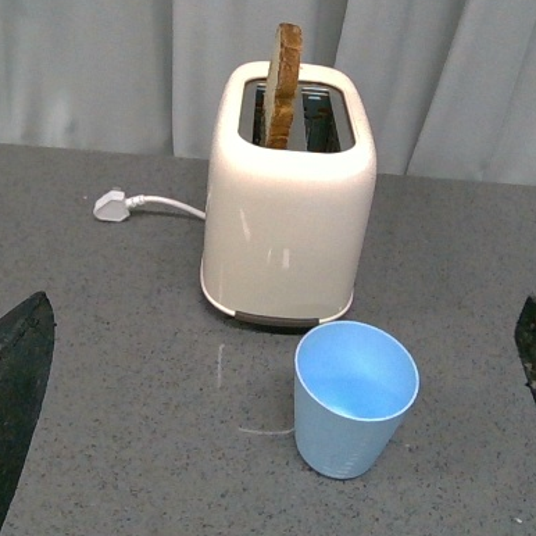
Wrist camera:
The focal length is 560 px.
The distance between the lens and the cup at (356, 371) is 39 centimetres.
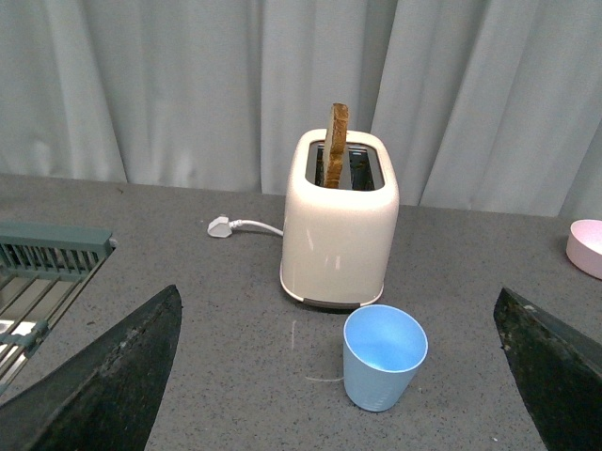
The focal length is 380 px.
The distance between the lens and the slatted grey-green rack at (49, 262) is 60 centimetres.
